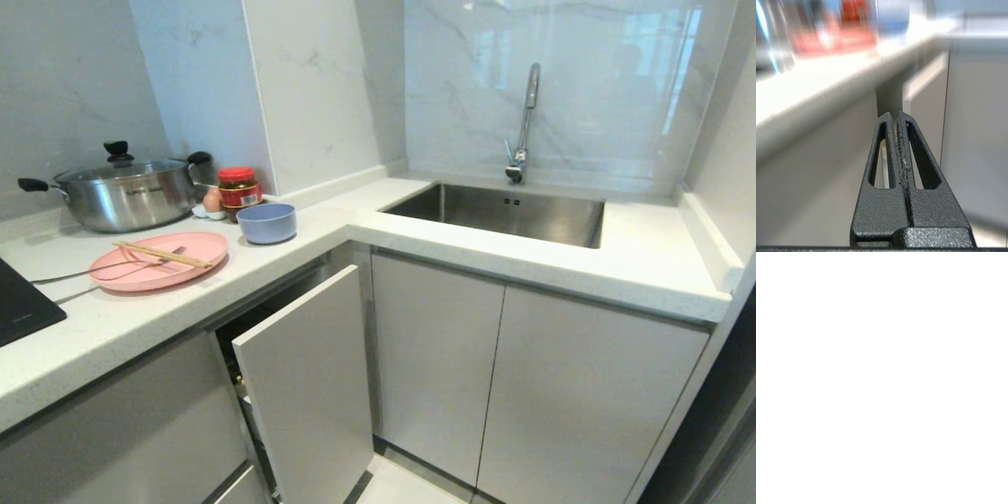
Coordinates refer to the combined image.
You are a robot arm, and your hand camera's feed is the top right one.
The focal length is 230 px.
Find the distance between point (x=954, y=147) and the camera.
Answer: The depth is 86.9 centimetres.
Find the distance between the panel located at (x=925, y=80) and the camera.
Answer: The depth is 61.9 centimetres.
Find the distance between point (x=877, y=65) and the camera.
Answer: The depth is 45.1 centimetres.
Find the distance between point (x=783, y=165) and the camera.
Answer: The depth is 31.7 centimetres.
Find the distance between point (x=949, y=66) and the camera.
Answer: The depth is 74.0 centimetres.
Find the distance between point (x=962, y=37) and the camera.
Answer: The depth is 67.5 centimetres.
